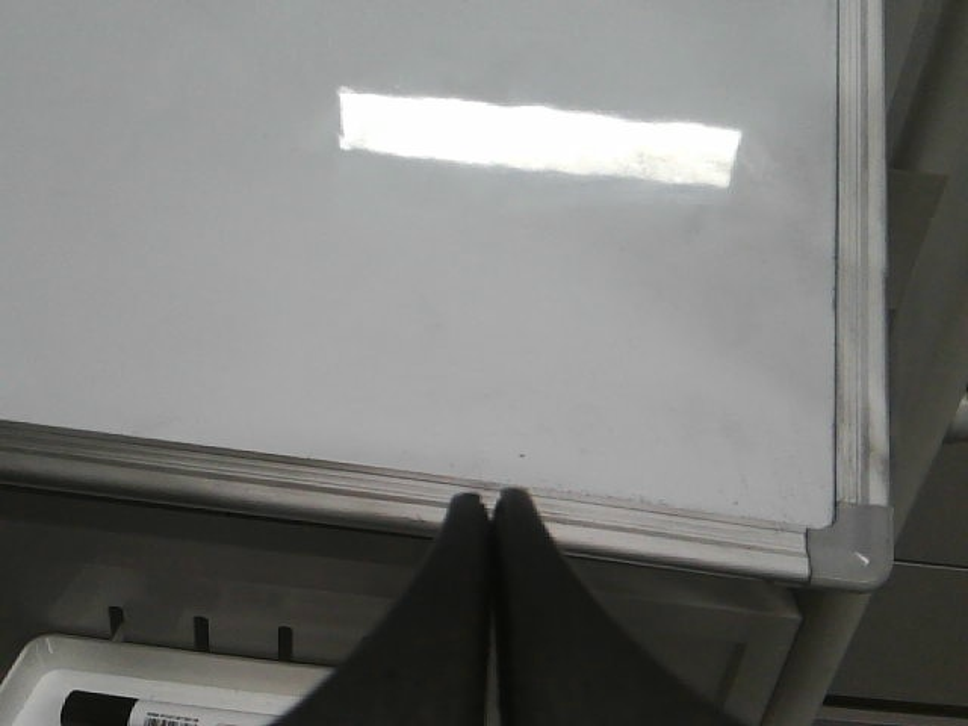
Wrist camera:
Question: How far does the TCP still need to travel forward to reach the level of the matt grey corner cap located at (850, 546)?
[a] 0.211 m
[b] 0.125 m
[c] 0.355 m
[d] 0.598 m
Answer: [b]

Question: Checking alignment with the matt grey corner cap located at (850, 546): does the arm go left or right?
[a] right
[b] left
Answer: [a]

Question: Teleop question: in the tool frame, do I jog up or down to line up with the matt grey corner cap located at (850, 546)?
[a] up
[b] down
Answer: [b]

